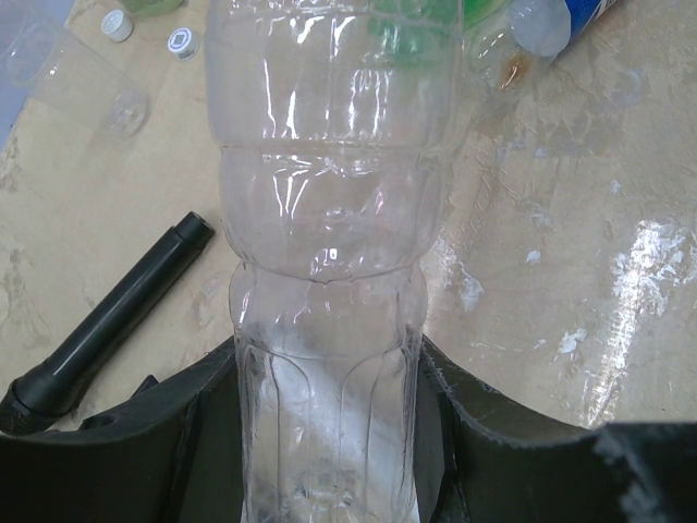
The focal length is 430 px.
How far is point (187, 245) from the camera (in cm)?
34.9
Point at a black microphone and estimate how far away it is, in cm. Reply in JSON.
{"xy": [51, 389], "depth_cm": 33.9}
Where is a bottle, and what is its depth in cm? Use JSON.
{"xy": [334, 93], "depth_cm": 8.0}
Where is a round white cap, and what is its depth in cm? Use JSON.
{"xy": [185, 43], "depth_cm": 42.4}
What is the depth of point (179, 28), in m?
0.43
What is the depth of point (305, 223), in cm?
8.5
